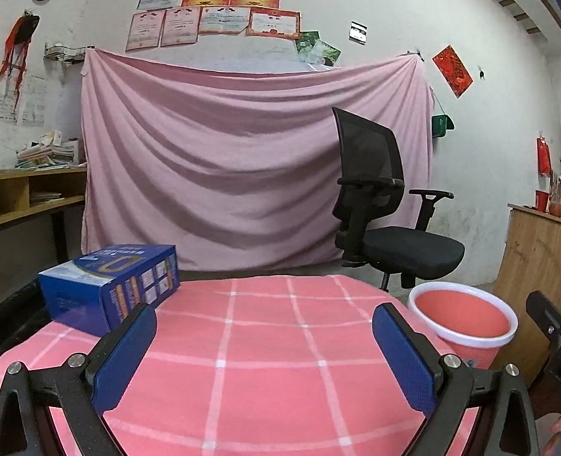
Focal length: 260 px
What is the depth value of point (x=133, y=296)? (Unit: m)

0.270 m

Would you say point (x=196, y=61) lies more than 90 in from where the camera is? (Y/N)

N

